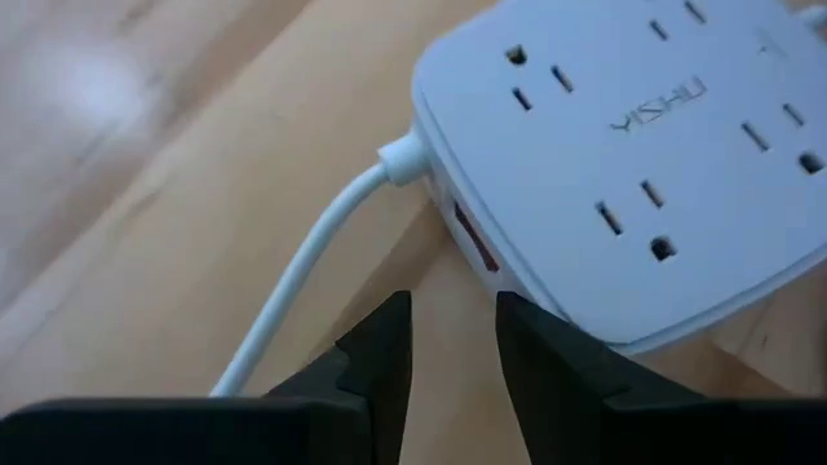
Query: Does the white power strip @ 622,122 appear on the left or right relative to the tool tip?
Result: right
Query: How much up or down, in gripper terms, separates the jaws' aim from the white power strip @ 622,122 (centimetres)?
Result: up: 4.7cm
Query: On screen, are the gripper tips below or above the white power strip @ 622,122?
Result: below
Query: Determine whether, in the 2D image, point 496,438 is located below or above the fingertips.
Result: below
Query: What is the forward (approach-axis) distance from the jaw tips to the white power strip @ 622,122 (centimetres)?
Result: 1.0cm
